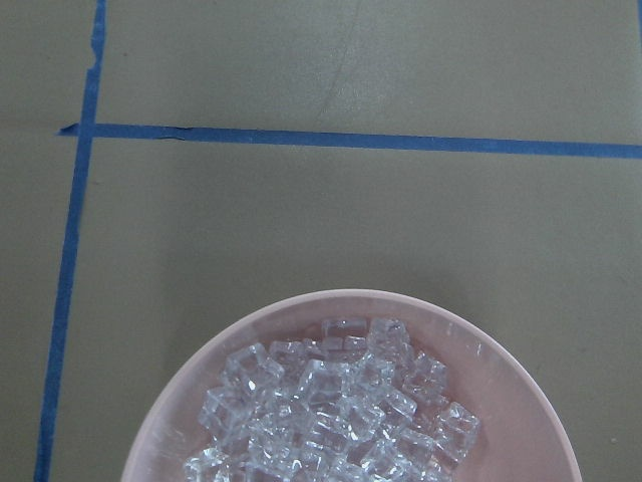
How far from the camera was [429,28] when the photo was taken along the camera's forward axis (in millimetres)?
345

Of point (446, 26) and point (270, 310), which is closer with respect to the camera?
point (270, 310)

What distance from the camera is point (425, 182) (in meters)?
0.326

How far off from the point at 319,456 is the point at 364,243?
0.137 metres

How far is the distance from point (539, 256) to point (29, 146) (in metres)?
0.362

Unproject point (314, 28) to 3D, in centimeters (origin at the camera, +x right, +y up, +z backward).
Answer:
(-0.6, 15.6, -34.2)

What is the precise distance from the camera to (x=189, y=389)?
0.723ft

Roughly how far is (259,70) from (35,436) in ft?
0.935

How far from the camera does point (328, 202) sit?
32.2 centimetres

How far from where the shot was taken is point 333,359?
0.253 m

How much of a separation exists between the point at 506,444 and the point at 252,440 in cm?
13.4

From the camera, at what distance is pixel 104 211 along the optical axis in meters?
0.316

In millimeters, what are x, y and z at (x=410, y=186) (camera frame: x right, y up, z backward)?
(62, 37, -326)

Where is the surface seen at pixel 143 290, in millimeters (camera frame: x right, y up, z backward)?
(-119, -34, -309)

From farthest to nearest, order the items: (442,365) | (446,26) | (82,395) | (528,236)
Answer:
(446,26) → (528,236) → (82,395) → (442,365)

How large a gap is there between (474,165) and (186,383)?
0.239 metres

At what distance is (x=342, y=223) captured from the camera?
32.0cm

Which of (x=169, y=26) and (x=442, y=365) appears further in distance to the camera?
(x=169, y=26)

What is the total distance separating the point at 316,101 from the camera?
1.094ft

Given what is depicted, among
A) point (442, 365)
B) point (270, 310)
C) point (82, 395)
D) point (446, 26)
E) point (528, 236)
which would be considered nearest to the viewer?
point (270, 310)

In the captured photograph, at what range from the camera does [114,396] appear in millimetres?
298

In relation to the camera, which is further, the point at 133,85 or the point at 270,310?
the point at 133,85
